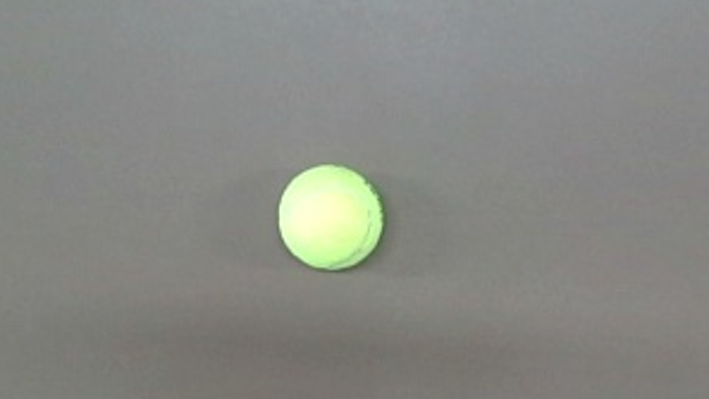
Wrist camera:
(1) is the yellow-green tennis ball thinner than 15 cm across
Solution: yes
